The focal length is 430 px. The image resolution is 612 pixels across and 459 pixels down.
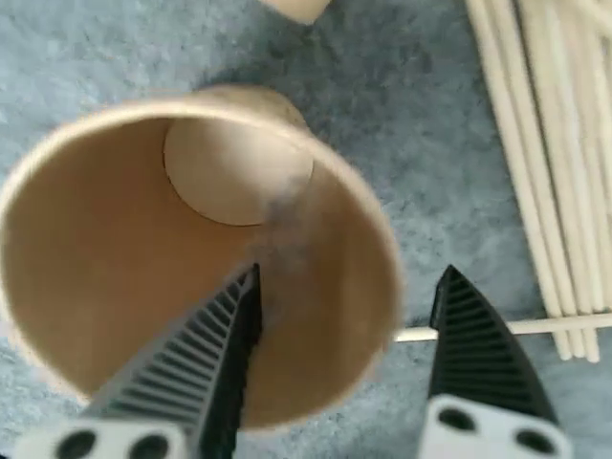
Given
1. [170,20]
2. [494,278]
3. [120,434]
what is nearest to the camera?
[120,434]

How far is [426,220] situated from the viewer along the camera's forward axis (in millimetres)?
177

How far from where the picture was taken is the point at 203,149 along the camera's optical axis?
0.158 m

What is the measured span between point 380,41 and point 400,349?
135mm

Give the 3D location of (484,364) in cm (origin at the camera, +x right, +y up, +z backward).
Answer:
(3.8, -2.8, -8.9)

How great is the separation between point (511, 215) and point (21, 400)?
255mm

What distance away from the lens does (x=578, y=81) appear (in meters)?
0.147

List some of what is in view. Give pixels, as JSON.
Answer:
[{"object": "paper cup", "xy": [144, 239]}]

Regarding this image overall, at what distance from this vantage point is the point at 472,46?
0.145 meters

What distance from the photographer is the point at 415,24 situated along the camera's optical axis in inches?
5.57

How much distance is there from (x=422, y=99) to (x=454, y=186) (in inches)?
1.48

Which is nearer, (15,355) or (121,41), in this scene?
(121,41)

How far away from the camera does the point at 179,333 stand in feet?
0.325

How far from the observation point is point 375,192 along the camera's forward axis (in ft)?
0.565

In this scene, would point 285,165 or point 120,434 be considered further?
point 285,165

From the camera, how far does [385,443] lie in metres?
0.248

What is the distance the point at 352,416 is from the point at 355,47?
18.4 centimetres

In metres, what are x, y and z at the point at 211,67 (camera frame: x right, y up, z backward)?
(-0.029, 0.054, -0.147)
